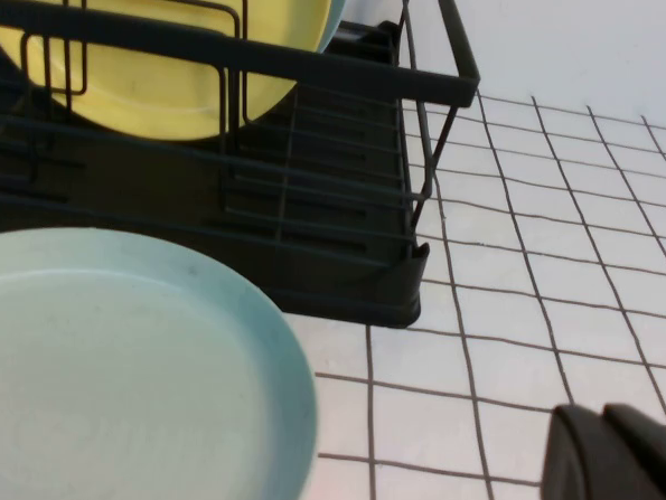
**Question:** Is pixel (513, 286) less than 50 centimetres out from the lens?
**Answer:** yes

**Question:** Depth reading at pixel (466, 272)? A rough figure will do.
**Answer:** About 40 centimetres.

**Question:** How much extra depth does pixel (322, 175) have over pixel (238, 282)? A rough figure will do.
**Answer:** About 11 centimetres further away.

**Question:** From the camera, how far is pixel (21, 414)? A rough figure will do.
**Answer:** Roughly 27 centimetres from the viewpoint.

